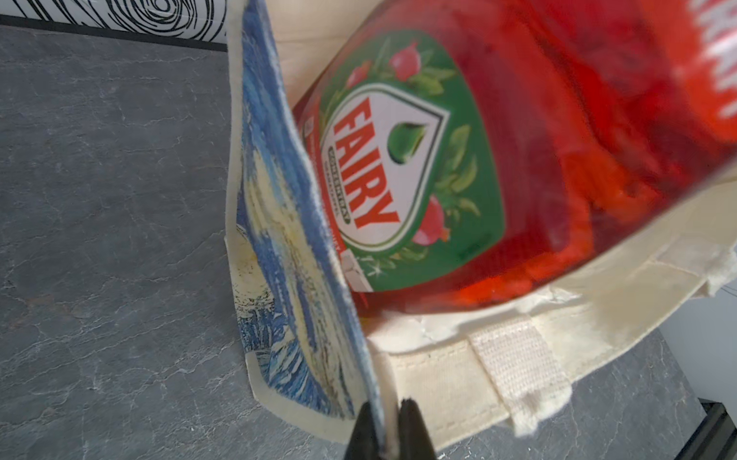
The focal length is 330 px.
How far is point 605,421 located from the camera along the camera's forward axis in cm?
44.8

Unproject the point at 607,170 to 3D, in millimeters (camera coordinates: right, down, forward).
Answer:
(50, -12, 64)

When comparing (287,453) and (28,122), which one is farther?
(28,122)

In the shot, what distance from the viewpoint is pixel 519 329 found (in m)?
0.15

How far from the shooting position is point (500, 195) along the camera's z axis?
3.04 inches

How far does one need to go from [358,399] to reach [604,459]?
52.1cm

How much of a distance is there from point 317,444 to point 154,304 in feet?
0.63

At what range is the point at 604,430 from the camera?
0.44 m

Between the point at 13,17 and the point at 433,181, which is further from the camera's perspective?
the point at 13,17

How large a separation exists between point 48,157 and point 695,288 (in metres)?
0.52

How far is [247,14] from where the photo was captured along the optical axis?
11.3cm

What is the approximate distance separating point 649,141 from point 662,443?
660 mm

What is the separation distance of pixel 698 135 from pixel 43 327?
0.39 m

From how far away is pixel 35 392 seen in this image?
256mm

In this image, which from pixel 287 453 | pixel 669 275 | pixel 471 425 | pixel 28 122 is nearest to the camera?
pixel 471 425

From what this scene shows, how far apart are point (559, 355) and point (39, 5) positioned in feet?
1.95

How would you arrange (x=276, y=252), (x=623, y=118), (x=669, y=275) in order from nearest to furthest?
(x=623, y=118), (x=276, y=252), (x=669, y=275)

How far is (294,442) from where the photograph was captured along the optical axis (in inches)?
11.88

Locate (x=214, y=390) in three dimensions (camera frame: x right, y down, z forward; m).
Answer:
(-0.134, 0.132, 0.296)

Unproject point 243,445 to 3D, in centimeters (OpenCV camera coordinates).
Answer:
(-10.6, 17.4, 28.7)

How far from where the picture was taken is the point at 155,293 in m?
0.31

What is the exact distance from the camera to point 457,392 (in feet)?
0.42
